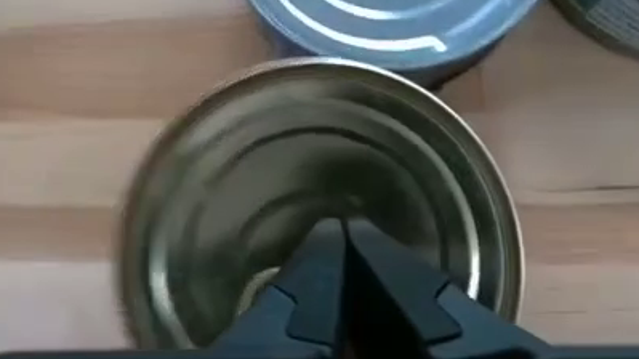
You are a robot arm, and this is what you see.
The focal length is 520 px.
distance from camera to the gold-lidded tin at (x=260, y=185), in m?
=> 0.12 m
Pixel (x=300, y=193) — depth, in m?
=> 0.12 m
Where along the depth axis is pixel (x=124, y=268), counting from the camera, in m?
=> 0.11 m
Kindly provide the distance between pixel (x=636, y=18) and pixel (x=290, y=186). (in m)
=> 0.10 m
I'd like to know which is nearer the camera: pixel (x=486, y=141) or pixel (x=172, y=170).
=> Pixel (x=172, y=170)
